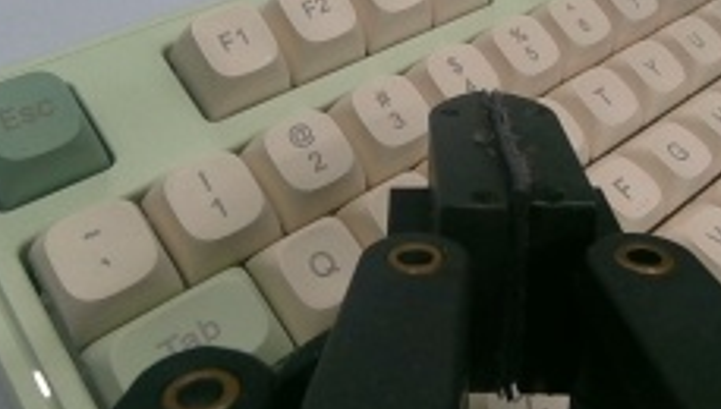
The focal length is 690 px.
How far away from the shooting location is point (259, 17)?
13.2 centimetres

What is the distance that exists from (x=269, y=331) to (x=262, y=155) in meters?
0.031

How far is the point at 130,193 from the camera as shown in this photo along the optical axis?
0.400 feet

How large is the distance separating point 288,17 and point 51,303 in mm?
66

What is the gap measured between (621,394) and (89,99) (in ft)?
0.343

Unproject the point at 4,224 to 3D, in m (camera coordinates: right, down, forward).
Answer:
(-0.057, 0.003, 0.116)

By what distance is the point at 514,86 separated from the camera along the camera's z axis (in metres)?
0.144

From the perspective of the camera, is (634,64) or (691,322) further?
(634,64)

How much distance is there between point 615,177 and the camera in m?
0.137

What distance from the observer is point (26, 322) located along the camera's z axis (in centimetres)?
10.9

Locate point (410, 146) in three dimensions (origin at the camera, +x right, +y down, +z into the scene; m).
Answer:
(0.010, -0.011, 0.130)

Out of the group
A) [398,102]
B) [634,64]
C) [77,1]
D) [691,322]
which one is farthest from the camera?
[77,1]

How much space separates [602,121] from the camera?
14.3cm

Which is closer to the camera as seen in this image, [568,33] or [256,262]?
[256,262]

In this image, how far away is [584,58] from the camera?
15.2 centimetres

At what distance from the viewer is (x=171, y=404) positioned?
0.061 m

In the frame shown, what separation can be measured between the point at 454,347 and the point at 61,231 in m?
0.071

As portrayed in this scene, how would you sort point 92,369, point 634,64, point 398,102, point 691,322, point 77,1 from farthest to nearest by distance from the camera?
point 77,1, point 634,64, point 398,102, point 92,369, point 691,322

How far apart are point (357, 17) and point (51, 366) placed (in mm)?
83

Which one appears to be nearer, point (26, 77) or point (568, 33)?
point (26, 77)

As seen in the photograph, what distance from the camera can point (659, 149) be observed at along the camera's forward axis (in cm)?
14.2

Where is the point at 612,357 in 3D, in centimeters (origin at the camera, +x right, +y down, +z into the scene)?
(2.5, 1.5, 6.8)
